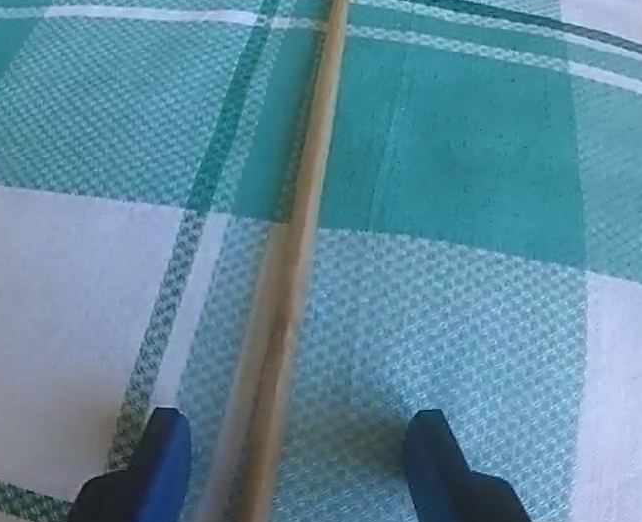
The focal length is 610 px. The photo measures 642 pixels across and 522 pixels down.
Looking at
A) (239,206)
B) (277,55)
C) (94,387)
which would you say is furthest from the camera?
(277,55)

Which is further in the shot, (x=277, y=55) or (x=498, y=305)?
(x=277, y=55)

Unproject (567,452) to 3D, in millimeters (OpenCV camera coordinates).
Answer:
(55, 42, 123)

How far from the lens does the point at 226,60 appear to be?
17.5 centimetres

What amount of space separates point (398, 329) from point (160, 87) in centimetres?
9.8

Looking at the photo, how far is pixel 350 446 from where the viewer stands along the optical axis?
12.4 cm

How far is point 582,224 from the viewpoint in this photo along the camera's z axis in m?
0.150

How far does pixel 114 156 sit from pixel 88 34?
0.056m

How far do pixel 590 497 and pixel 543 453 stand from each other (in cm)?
1.6

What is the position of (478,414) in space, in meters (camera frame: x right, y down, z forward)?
(0.035, 0.034, 0.128)

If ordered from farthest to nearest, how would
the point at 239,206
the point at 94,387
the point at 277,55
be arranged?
the point at 277,55 > the point at 239,206 > the point at 94,387

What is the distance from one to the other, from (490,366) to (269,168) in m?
0.074

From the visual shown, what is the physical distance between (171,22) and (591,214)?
0.464 ft

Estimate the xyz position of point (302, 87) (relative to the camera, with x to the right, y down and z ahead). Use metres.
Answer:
(-0.005, -0.050, 0.170)

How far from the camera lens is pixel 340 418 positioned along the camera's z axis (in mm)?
127

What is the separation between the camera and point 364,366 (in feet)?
0.434

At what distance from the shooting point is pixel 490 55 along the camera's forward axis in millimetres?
179

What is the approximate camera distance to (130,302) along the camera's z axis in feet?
0.453

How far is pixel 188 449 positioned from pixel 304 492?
25 millimetres

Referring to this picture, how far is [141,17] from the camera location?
0.185 meters

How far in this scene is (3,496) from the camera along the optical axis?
0.115m

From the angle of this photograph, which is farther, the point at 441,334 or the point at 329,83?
the point at 329,83

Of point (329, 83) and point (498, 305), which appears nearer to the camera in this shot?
point (498, 305)
